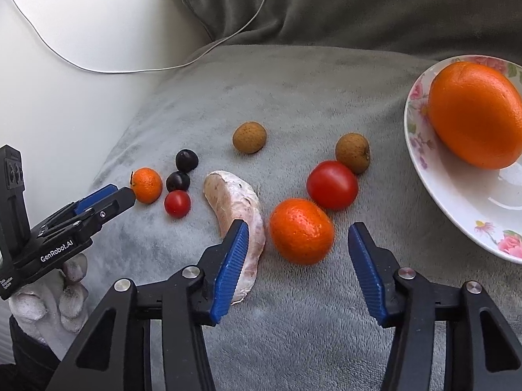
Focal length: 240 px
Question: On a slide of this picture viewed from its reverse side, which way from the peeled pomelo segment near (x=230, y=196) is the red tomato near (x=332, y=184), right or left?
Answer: Left

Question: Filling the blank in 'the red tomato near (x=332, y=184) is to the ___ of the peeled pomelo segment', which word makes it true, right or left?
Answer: Right

